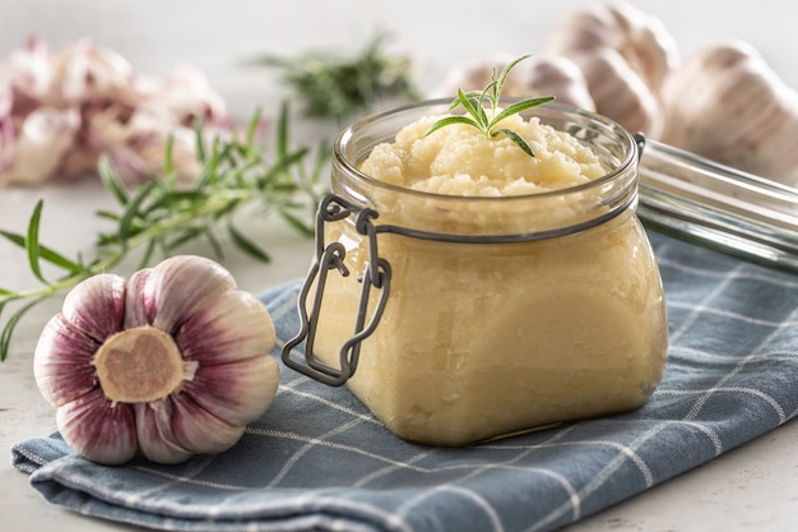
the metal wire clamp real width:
2 cm.
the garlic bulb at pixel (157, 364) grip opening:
6 cm.
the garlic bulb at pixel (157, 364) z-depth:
48 cm.
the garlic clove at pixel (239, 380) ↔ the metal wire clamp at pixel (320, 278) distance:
4 cm.
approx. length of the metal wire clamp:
5 cm.
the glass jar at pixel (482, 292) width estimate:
9 cm.
